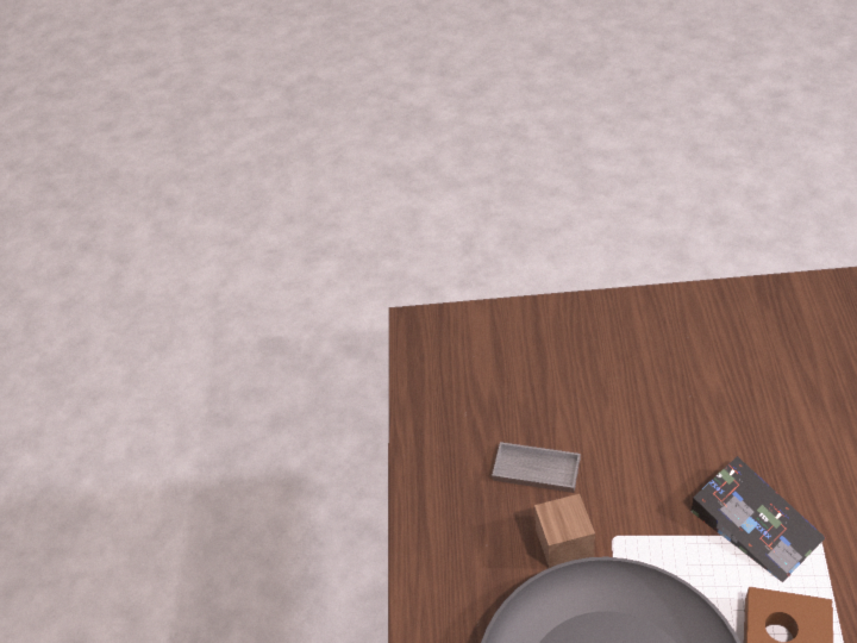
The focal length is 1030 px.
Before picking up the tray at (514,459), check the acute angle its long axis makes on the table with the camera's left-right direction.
14 deg

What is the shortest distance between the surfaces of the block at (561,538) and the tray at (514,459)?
1.2 in

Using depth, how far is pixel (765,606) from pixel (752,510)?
4.3 in

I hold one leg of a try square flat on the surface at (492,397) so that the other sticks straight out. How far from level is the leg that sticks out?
90 deg

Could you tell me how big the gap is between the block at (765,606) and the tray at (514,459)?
7.8 in

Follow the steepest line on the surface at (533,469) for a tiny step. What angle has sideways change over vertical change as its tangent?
90 deg

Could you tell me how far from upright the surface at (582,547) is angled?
0 deg

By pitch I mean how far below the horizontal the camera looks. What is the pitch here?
48 deg

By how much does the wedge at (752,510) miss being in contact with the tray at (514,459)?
4.7 in

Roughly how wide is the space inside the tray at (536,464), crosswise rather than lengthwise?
1.5 in

